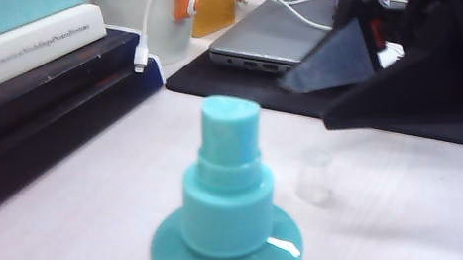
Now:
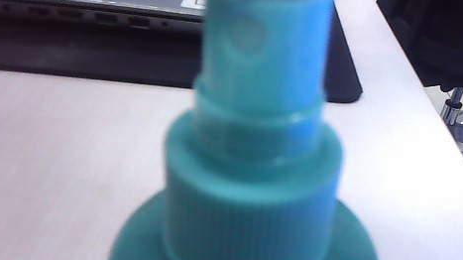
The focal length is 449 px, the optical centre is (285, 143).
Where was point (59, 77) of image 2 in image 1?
[263, 109]
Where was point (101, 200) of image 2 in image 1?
[293, 187]
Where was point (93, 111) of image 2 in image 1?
[285, 133]
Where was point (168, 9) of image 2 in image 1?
hidden
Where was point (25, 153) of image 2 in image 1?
hidden
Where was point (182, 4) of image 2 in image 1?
hidden
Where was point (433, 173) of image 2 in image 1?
out of view
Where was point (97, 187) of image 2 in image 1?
[291, 178]
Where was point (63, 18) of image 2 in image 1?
[265, 70]
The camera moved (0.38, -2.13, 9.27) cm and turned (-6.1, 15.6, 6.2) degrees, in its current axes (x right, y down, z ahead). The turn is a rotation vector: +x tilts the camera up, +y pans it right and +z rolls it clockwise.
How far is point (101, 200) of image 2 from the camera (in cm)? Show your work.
Same point in image 1: (293, 187)
Lens distortion: small
Without the rotation = (293, 187) rotated by (6.1, -15.6, -6.2) degrees = (171, 145)
Parallax in x = 171 − 101 = 70 px
Pixels from centre = 171 − 285 = -114 px
Depth = (focal length × move right − pixels from centre × move ahead) / parallax = (449 × 0.38 − (-114) × 9.27) / 70 = (170.62 − (-1056.78)) / 70 = 1227.4 / 70 = 17.5 cm
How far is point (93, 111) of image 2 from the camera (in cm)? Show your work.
Same point in image 1: (285, 133)
Lens distortion: small
Without the rotation = (285, 133) rotated by (6.1, -15.6, -6.2) degrees = (155, 90)
Parallax in x = 155 − 93 = 62 px
Pixels from centre = 155 − 285 = -130 px
Depth = (focal length × move right − pixels from centre × move ahead) / parallax = (449 × 0.38 − (-130) × 9.27) / 62 = (170.62 − (-1205.1)) / 62 = 1375.72 / 62 = 22.2 cm
